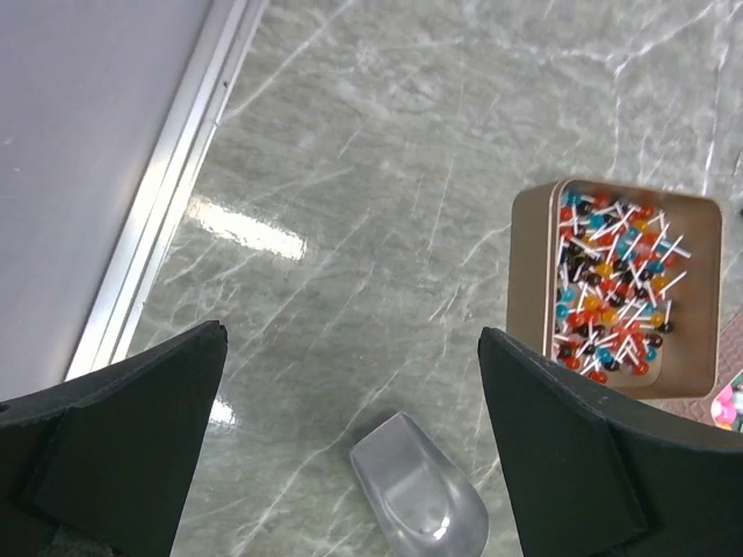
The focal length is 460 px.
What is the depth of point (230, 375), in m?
0.340
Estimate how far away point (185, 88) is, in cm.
34.3
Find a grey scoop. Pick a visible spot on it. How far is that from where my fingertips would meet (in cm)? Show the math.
Where the fingertips would meet: pixel (351, 335), depth ~ 14.9 cm
Grey scoop: pixel (420, 497), depth ~ 38.3 cm
Forward = object depth - fingertip depth = 38.3 - 14.9 = 23.4 cm
Right of the fingertips ~ 4.9 cm
Down from the fingertips ~ 16.5 cm
Straight-line distance = sqrt(forward**2 + right**2 + down**2) = sqrt(23.4**2 + 4.9**2 + 16.5**2) = 29.0 cm
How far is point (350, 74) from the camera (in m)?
0.365
